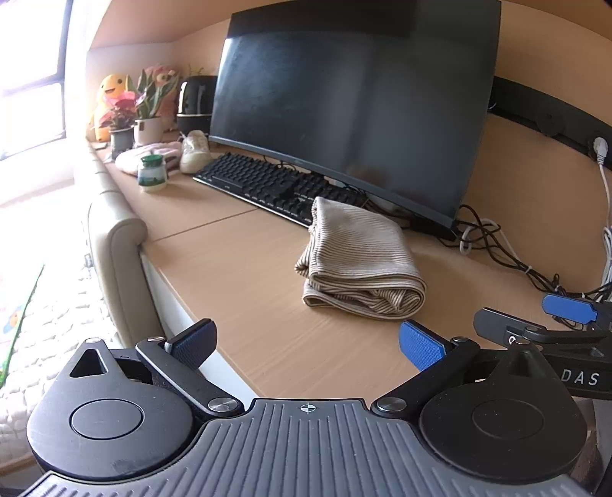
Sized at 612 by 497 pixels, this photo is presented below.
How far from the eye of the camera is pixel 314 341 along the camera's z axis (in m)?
0.323

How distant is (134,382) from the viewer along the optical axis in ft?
0.212

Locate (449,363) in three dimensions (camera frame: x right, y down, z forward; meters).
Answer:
(0.047, 0.034, 0.080)

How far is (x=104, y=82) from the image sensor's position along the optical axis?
1.270 m

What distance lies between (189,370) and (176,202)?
24.70 inches

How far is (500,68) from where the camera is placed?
1.254 feet

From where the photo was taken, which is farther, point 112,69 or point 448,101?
point 112,69

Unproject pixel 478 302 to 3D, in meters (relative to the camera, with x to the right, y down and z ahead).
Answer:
(0.284, 0.075, 0.405)

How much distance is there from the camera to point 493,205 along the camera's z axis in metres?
0.507

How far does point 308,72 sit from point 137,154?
0.648 meters

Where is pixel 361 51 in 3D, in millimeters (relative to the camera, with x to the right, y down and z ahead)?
(106, -375, 426)

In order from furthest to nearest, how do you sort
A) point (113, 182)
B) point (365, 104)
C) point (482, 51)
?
point (113, 182) → point (365, 104) → point (482, 51)

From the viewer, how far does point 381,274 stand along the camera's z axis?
35.1 cm

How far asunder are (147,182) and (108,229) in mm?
297

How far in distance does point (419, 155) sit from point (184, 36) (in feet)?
5.642

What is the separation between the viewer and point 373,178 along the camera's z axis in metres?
0.495

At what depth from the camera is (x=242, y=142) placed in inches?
28.96

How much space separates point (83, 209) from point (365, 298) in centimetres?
75.3

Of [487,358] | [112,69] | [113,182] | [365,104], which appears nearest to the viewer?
[487,358]

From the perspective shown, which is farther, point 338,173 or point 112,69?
point 112,69

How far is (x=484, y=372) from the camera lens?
8.0 centimetres

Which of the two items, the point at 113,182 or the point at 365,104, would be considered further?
the point at 113,182

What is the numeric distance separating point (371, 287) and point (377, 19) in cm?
47.2
